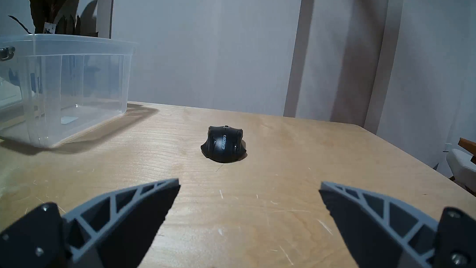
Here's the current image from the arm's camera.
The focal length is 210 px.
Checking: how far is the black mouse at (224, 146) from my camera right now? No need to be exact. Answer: approximately 33cm
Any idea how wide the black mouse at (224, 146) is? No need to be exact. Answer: approximately 7cm
